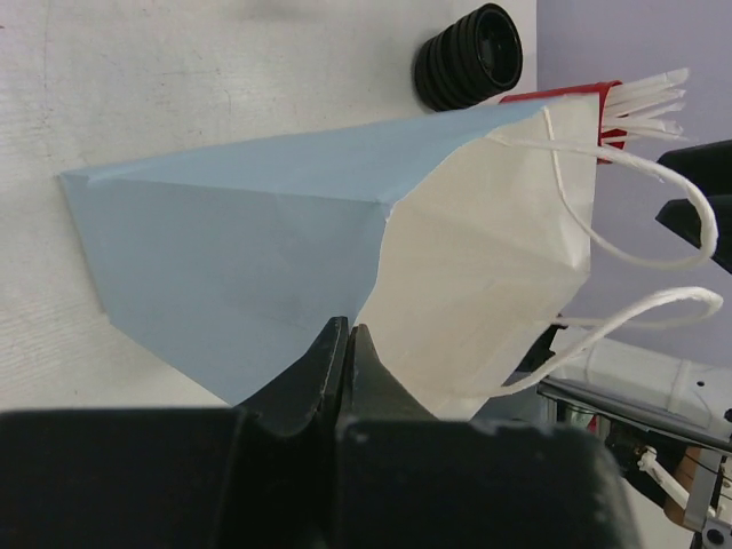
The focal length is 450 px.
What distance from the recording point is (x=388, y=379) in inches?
3.73

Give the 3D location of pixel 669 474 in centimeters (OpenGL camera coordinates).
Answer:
(93.2, -59.2, -135.2)

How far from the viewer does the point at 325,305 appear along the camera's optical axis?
16.0 cm

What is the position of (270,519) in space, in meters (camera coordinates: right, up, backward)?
(-0.010, -0.027, -0.050)

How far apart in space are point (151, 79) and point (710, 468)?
3.266 feet

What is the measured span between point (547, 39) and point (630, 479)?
1.412m

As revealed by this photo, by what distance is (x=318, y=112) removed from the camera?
0.448 metres

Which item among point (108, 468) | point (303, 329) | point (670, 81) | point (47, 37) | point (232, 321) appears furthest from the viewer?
point (670, 81)

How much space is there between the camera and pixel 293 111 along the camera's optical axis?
0.427 meters

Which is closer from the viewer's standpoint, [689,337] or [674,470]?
[689,337]

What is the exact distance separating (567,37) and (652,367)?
54.8 cm

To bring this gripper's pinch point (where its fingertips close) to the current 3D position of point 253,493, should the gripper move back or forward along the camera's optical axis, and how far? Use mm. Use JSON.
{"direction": "back", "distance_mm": 107}

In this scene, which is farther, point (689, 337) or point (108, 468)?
point (689, 337)

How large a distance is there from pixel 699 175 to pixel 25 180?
0.442 metres

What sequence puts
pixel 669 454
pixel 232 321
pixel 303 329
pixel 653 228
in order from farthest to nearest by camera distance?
pixel 669 454, pixel 653 228, pixel 232 321, pixel 303 329

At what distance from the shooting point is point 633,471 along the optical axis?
1412 millimetres

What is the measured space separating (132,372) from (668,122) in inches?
27.19

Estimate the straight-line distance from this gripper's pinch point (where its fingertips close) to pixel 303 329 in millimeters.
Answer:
29

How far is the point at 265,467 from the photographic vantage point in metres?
0.046

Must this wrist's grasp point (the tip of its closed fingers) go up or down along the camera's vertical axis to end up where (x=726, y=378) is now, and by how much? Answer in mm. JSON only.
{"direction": "down", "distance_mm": 86}

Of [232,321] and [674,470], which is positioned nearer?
[232,321]

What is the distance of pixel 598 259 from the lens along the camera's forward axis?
825 millimetres

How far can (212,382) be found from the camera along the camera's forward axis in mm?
237

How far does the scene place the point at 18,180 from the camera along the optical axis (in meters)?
0.291

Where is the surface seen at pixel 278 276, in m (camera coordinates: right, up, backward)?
(-0.033, 0.001, -0.173)

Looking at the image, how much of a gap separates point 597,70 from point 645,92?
0.165 meters

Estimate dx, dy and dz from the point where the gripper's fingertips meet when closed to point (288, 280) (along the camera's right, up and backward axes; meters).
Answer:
(-0.023, 0.017, -0.021)
